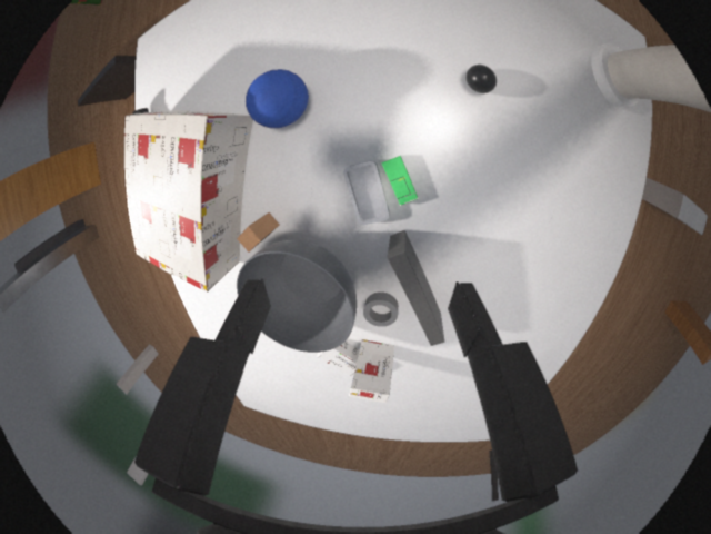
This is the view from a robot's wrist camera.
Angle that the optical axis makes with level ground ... 58°
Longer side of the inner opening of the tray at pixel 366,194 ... 6.3 cm
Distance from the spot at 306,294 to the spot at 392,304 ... 13.1 cm
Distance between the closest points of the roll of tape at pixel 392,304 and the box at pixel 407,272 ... 3.2 cm
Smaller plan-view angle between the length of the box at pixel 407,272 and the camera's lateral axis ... 61°
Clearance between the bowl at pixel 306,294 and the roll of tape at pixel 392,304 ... 2.1 cm
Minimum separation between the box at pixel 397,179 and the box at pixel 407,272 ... 3.3 cm
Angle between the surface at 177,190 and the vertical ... 90°
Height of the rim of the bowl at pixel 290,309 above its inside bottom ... 7.4 cm
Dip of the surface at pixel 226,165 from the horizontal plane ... 90°
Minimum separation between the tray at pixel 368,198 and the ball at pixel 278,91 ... 7.6 cm
